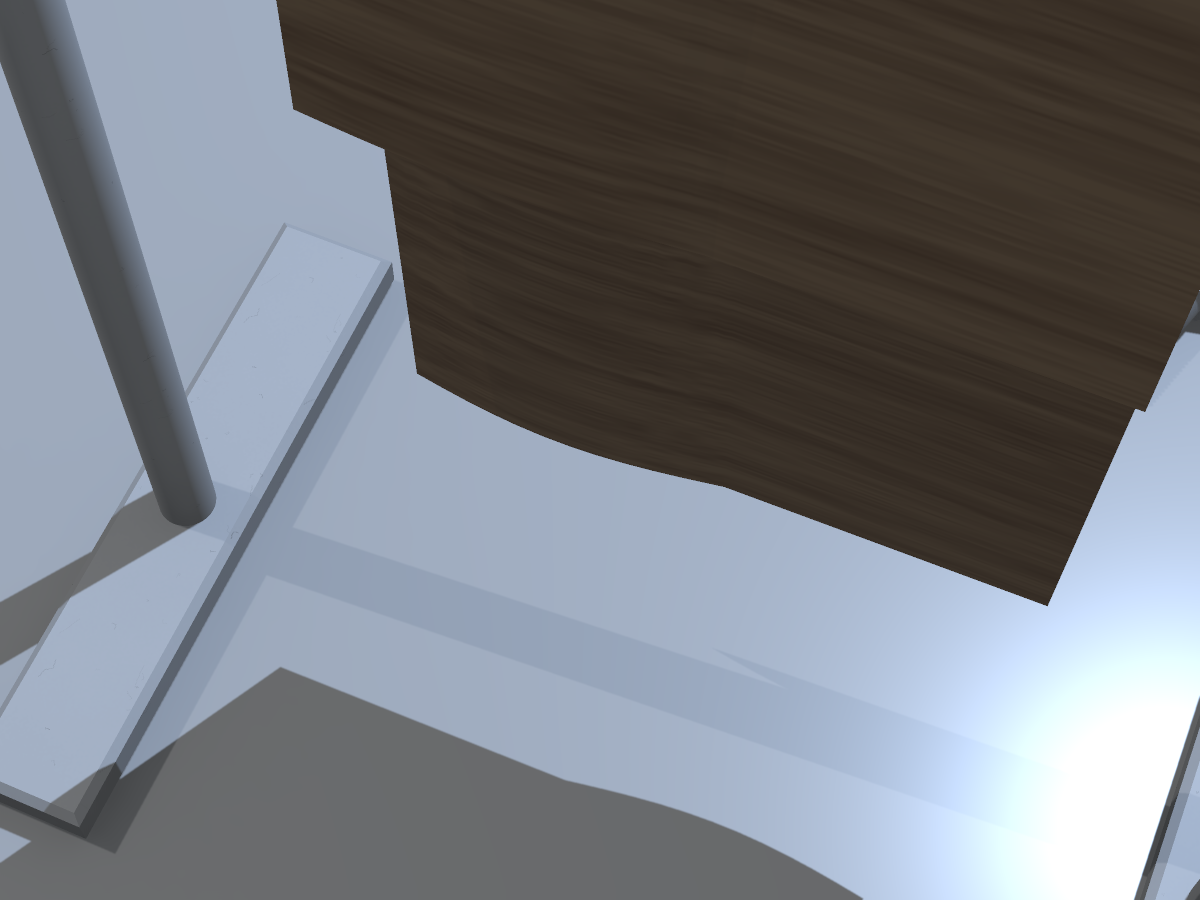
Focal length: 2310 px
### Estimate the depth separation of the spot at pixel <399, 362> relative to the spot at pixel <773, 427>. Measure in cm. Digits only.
14.6

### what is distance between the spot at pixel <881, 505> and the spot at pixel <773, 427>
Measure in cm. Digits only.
2.8

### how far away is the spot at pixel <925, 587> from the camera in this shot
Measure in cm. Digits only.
54.9

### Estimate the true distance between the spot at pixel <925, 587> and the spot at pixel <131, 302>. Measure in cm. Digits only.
20.3

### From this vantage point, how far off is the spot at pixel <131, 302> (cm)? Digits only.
45.5

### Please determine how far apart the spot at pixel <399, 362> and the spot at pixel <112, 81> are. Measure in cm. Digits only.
11.7

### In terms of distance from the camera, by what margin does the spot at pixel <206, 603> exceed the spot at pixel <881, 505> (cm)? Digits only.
9.6

